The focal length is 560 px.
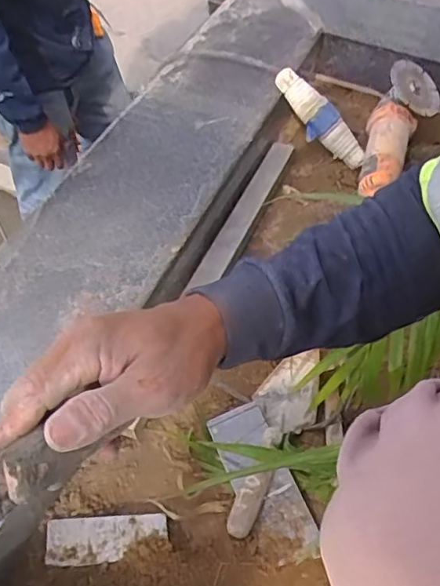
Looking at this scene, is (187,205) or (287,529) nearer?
(287,529)

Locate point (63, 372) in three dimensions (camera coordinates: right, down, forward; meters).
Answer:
(-0.078, 0.040, 0.282)

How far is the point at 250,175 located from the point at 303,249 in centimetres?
61.6

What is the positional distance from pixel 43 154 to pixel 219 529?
1.05 metres

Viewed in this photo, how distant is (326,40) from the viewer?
1.15 metres

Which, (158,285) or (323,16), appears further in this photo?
(323,16)

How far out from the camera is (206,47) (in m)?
1.07

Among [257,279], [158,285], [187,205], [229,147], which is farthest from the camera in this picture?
[229,147]

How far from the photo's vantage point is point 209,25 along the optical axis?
1.14 m

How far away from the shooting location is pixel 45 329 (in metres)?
0.68

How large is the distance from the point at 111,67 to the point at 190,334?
5.130 feet

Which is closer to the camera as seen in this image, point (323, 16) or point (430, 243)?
point (430, 243)

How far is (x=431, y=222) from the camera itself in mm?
375

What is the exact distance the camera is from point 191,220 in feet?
2.61

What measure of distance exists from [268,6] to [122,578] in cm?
110.5

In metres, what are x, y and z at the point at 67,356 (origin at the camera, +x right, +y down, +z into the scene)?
(-0.077, 0.033, 0.285)

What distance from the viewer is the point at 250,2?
119.6 cm

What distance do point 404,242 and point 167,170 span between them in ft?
1.82

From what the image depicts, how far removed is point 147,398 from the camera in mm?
288

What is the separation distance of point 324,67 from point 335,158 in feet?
0.86

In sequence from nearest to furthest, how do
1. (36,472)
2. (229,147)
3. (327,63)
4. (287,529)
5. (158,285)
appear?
(36,472) < (287,529) < (158,285) < (229,147) < (327,63)

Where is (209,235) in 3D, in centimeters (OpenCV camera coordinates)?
(-1.5, -8.3, 85.1)

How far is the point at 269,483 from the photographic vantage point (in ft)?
2.09
